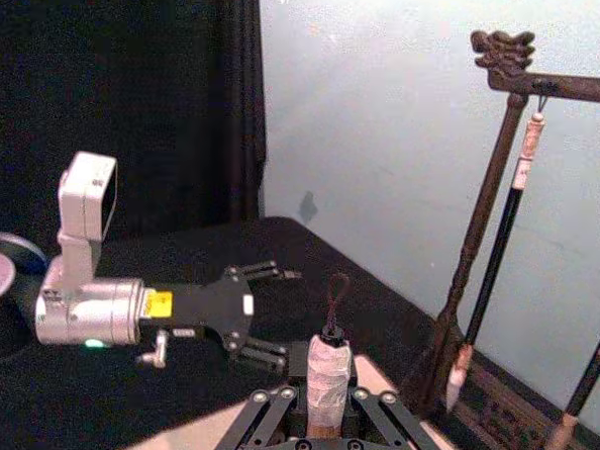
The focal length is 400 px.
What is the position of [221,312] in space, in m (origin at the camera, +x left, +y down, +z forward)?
(0.069, 0.078, 0.351)

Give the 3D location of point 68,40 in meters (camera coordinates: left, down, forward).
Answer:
(0.415, -0.330, 0.715)

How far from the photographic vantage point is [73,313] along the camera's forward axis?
31.4 cm

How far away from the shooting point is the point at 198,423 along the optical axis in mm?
397

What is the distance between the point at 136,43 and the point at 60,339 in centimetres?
64.9

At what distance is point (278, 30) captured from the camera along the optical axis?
0.805 meters

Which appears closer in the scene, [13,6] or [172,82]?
[13,6]

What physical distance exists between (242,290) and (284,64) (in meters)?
0.582

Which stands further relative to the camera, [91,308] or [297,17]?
[297,17]

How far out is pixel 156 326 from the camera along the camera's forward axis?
1.100 feet

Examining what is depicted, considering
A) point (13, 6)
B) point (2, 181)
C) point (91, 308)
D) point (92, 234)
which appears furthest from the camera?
point (2, 181)

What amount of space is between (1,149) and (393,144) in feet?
2.264

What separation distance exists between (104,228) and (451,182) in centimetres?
42.4

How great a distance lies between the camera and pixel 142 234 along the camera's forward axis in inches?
35.88

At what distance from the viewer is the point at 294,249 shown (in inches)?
29.91

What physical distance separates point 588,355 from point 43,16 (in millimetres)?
932

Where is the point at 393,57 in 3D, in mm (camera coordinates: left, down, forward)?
(-133, -238, 565)

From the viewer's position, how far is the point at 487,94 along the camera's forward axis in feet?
1.496

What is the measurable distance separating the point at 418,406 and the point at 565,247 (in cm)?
22.5

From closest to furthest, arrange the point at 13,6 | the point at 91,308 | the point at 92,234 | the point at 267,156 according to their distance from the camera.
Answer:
the point at 92,234 < the point at 91,308 < the point at 13,6 < the point at 267,156

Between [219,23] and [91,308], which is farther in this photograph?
[219,23]

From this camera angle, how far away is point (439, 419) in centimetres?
40.9

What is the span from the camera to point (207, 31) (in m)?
0.837
